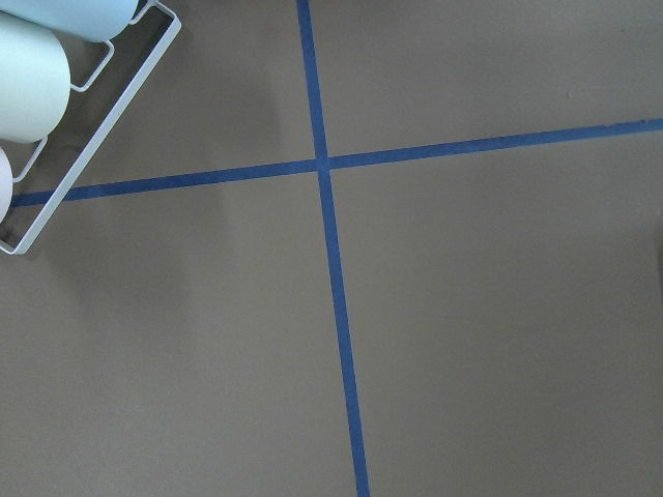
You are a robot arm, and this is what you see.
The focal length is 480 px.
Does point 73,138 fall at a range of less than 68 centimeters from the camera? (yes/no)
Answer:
Yes.
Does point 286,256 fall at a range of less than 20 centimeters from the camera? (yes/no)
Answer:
No.
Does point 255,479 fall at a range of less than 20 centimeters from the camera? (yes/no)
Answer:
No.
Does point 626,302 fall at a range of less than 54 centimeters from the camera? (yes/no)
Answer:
Yes.
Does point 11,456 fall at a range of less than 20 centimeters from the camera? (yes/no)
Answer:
No.
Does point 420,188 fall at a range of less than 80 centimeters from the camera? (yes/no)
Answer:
Yes.
